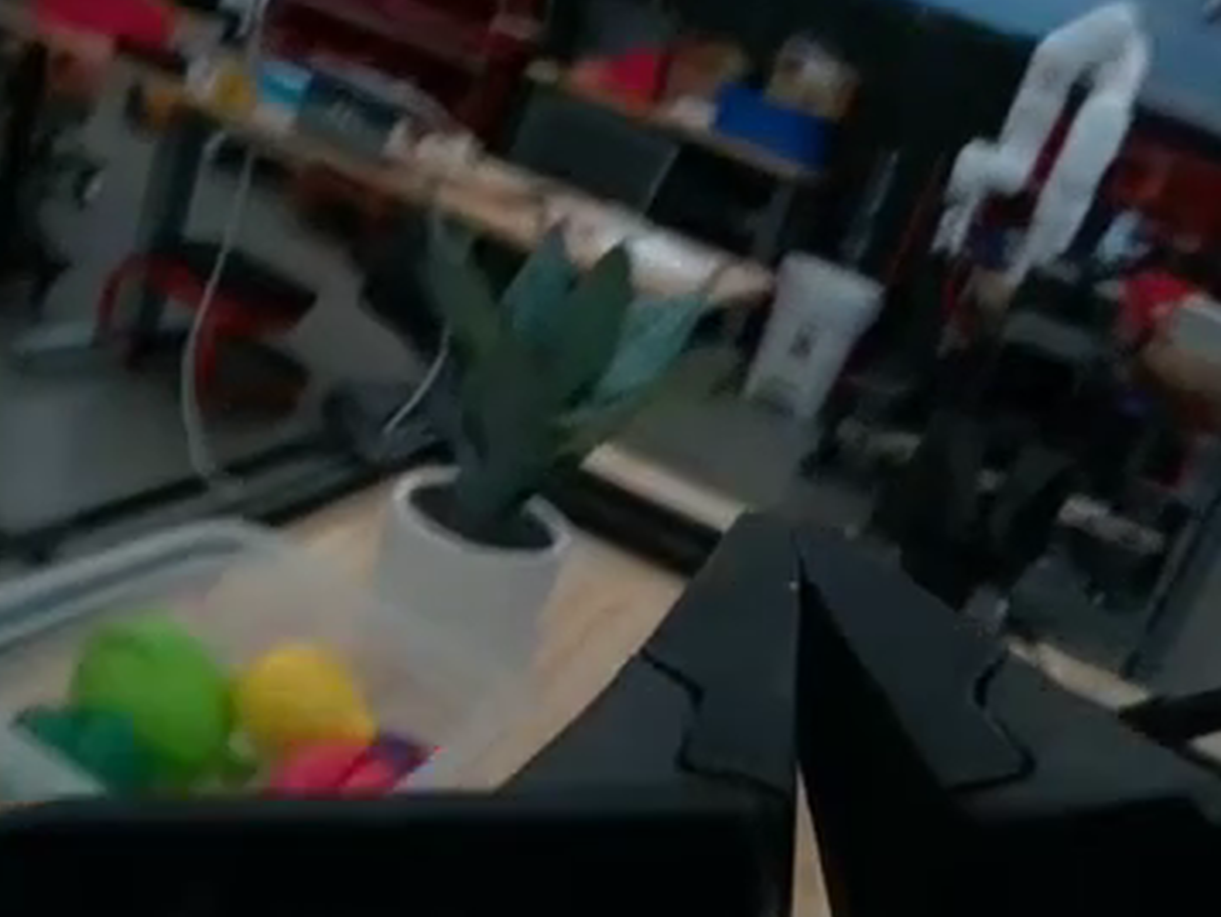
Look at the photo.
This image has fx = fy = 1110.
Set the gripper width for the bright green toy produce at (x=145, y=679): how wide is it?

4.0 centimetres.

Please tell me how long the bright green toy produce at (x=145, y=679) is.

6.6 centimetres.

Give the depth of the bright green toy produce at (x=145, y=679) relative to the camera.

41.0 centimetres.

